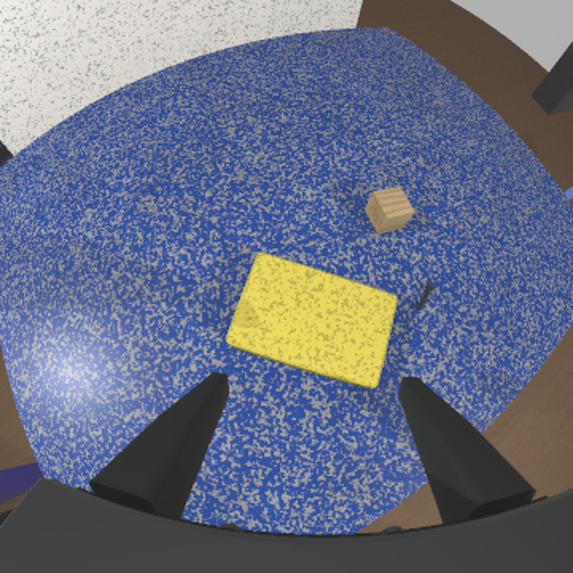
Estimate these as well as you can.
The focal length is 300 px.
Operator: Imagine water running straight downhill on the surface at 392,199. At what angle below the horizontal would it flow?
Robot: about 0°
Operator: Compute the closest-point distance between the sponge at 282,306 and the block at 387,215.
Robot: about 5.8 centimetres
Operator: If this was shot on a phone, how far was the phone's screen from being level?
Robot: about 19°
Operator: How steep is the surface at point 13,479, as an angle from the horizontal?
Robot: about 90°
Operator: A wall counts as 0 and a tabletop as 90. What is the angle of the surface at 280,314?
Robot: about 90°
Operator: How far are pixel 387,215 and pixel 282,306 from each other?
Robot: about 10.9 centimetres
